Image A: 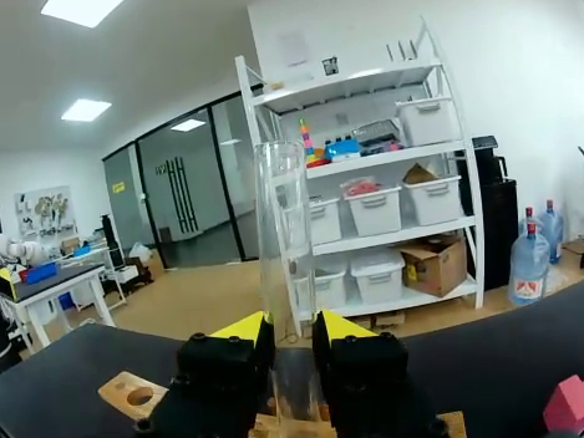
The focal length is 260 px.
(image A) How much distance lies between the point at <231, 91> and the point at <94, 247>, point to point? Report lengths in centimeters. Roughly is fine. Close to 267 cm.
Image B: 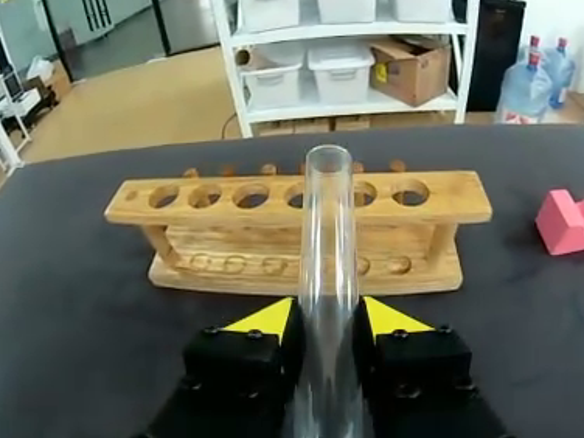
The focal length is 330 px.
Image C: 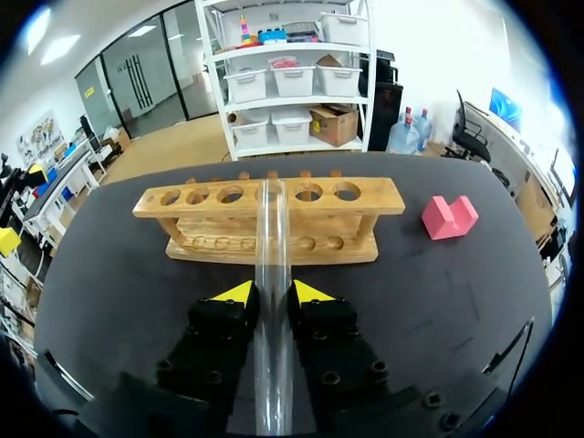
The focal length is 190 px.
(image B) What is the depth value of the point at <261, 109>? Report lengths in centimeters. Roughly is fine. I'd estimate 160 cm.
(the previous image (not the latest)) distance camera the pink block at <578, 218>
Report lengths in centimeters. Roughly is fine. I'd estimate 19 cm.
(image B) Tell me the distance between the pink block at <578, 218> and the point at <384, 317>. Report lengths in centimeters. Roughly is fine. Roughly 21 cm.
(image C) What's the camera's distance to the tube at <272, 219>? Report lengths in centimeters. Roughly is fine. 12 cm from the camera.
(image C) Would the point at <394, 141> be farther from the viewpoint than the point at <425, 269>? Yes
